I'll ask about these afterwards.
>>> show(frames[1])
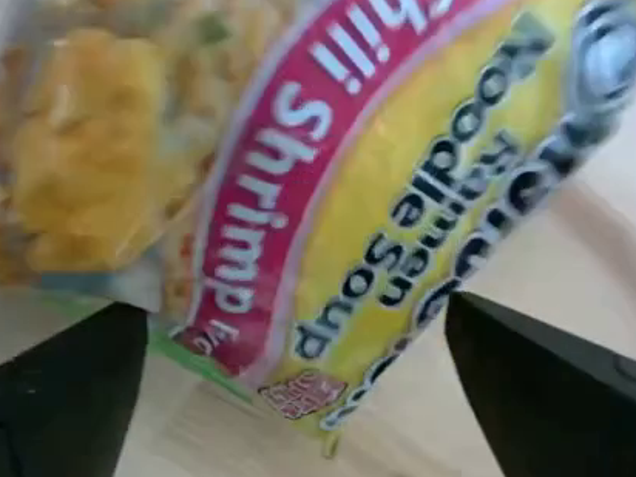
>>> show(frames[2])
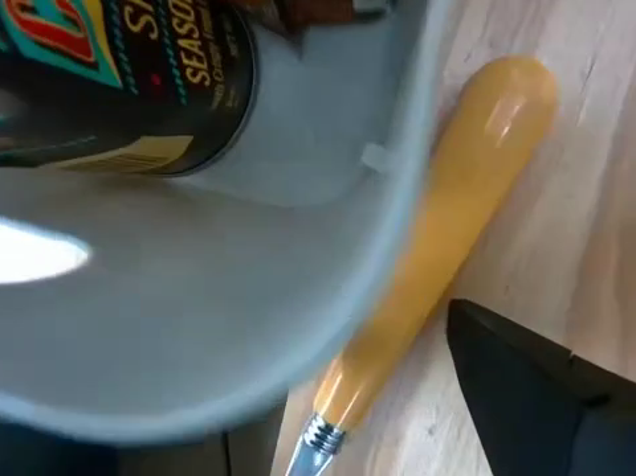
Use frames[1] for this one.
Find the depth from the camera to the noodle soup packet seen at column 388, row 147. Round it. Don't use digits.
eight centimetres
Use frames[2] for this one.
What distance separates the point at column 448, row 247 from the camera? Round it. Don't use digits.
ten centimetres
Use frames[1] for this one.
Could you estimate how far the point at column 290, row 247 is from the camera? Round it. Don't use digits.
eight centimetres
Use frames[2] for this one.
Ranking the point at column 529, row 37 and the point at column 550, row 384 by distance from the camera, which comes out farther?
the point at column 529, row 37
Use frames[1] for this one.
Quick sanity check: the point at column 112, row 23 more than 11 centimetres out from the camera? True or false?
false
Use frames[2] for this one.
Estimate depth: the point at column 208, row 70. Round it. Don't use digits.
nine centimetres
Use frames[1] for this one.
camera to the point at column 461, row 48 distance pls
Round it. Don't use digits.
seven centimetres
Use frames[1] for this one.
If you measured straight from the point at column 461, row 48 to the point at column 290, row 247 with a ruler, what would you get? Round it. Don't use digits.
four centimetres
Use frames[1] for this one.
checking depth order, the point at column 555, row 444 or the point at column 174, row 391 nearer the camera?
the point at column 555, row 444
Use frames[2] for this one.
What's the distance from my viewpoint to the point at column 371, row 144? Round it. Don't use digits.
ten centimetres
